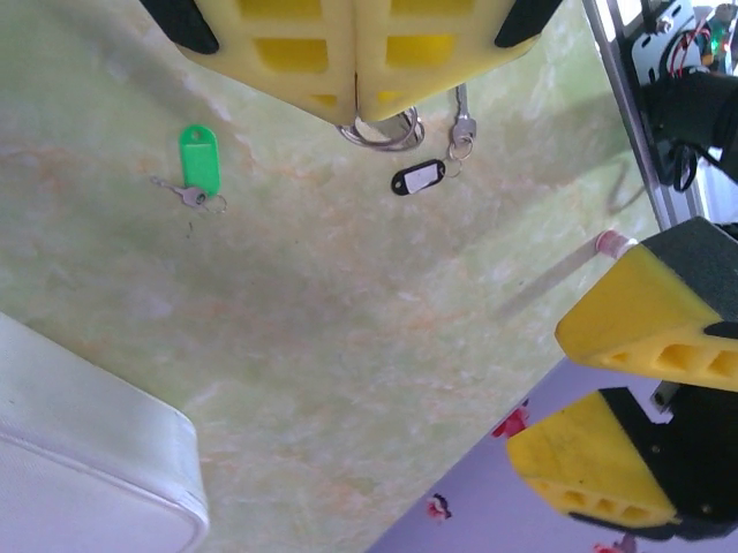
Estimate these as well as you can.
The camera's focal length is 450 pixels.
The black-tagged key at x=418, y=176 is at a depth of 36.4cm.
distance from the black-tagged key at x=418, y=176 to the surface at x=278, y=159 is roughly 11.5cm
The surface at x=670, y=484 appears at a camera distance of 18.2cm.
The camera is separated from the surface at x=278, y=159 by 31.4cm.
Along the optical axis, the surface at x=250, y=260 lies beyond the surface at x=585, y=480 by 16.2cm.
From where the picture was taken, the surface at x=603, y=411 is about 20.7cm away.
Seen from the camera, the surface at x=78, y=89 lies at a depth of 24.8cm.
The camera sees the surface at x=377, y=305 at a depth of 42.1cm.
